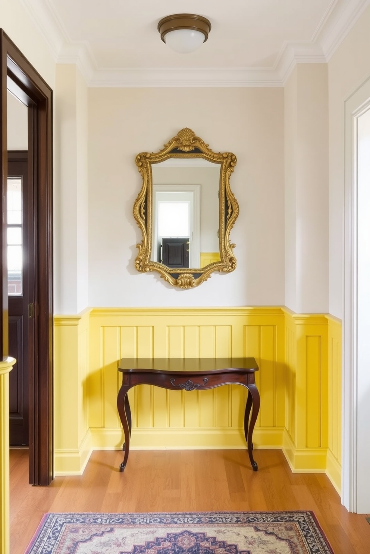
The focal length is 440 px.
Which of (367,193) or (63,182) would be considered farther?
(63,182)

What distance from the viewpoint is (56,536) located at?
2104mm

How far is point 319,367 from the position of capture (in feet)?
9.03

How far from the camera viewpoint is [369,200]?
2.29 metres

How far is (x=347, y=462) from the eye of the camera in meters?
2.36

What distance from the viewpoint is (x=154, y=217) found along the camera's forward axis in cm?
303

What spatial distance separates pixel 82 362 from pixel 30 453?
2.00 ft

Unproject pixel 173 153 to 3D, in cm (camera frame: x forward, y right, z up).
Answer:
(301, -8, 86)

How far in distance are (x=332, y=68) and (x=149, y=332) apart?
204 centimetres

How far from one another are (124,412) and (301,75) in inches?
93.6

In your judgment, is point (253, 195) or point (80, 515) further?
point (253, 195)

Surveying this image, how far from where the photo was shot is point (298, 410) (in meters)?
2.75

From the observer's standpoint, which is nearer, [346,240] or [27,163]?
[346,240]

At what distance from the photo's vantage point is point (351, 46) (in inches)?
89.9

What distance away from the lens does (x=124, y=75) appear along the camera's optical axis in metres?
2.98

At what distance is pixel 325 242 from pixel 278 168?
670 millimetres

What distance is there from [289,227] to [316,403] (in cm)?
116

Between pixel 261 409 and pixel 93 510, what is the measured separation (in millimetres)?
1309

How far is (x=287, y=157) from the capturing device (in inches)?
117

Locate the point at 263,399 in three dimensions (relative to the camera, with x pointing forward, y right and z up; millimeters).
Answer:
(3062, 549, -864)

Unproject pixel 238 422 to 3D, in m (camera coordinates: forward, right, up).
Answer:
(3.07, 0.37, -1.03)
